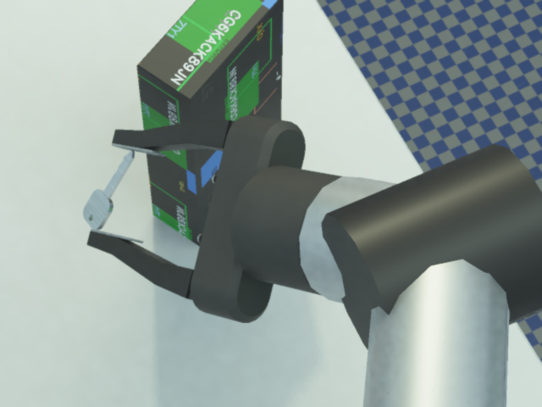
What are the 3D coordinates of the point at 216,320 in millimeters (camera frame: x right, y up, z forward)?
(-36, -78, 1270)

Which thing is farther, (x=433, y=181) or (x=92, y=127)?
(x=92, y=127)

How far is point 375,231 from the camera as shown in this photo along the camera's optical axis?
2.992 ft

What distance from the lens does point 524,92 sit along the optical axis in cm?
212.1

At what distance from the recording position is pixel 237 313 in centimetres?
104.1

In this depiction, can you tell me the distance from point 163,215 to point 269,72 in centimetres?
14.2

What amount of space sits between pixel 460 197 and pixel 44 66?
0.514 m

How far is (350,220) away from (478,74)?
123.5 cm

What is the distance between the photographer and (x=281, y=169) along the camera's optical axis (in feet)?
3.377

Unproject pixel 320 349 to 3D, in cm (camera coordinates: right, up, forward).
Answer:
(3.3, -9.6, 126.1)

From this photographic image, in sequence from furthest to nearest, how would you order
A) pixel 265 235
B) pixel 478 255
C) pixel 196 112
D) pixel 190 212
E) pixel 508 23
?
1. pixel 508 23
2. pixel 190 212
3. pixel 196 112
4. pixel 265 235
5. pixel 478 255

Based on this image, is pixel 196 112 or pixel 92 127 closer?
pixel 196 112

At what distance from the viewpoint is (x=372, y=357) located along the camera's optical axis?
0.899 m

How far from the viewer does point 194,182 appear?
121.2 cm

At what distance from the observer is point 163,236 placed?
4.258 ft

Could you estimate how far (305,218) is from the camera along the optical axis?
981 mm

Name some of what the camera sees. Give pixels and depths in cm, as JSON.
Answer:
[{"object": "box", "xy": [207, 83], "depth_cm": 112.7}]

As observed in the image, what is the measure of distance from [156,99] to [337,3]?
3.432 feet
